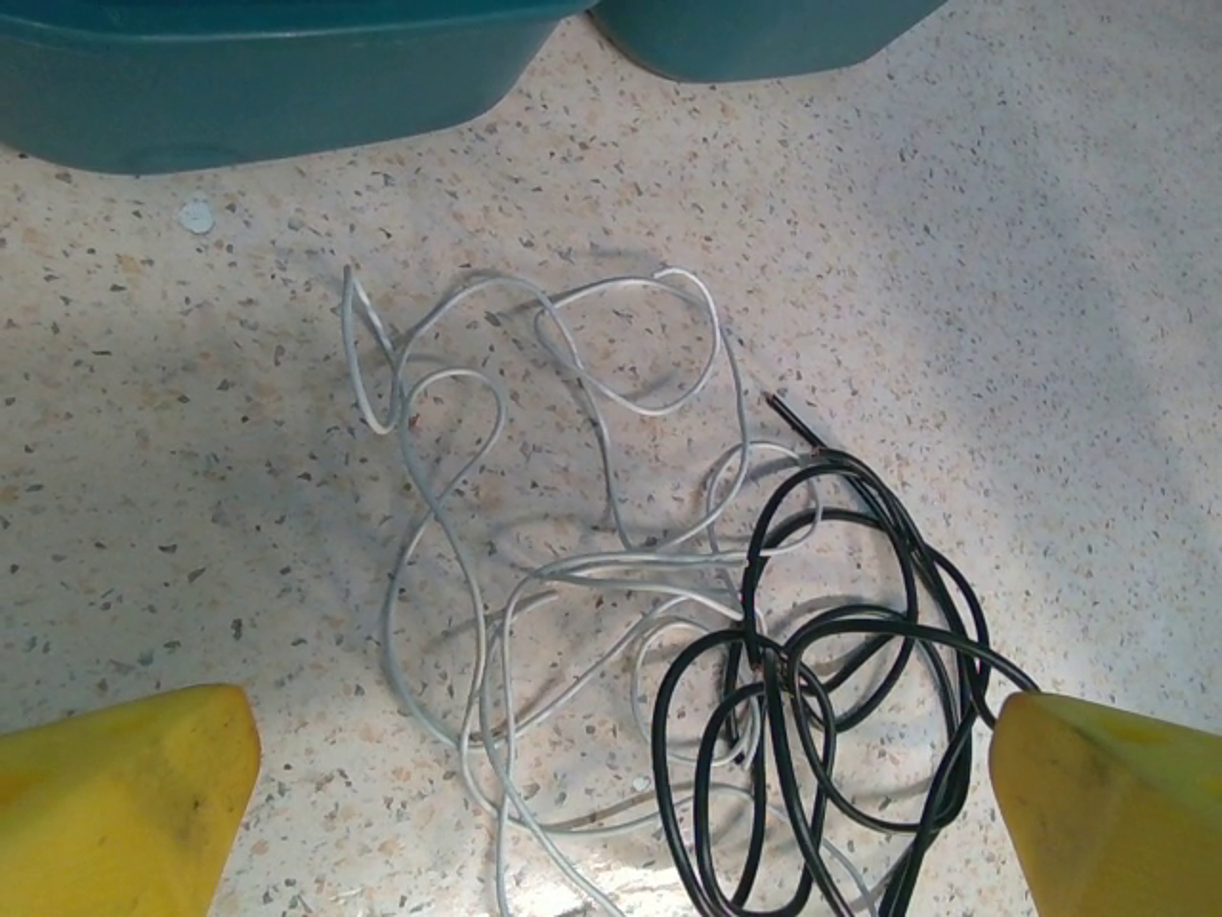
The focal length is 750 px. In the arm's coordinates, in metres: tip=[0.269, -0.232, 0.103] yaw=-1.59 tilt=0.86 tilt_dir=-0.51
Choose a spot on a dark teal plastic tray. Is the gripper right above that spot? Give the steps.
Dark teal plastic tray: at (134, 86)
Spot straight below the gripper: (431, 696)
Gap right in the picture ≈ -0.071 m
Gap up in the picture ≈ 0.101 m
Picture right, in the arm's axes = (cos(yaw), sin(yaw)) = (cos(-1.59), sin(-1.59)) = (-0.019, -1.000)
Picture up, in the arm's axes = (-sin(yaw), cos(yaw)) = (1.000, -0.019)
Move = gap right · picture right + gap up · picture up = -0.071 · (-0.019, -1.000) + 0.101 · (1.000, -0.019) = (0.102, 0.069) m
New position = tip + move = (0.269, -0.232) + (0.102, 0.069) = (0.371, -0.163) m
Distance to move = √(0.102² + 0.069²) = 0.123 m
Lined up (within 0.02 m)? 0.123 ≥ 0.02, so no
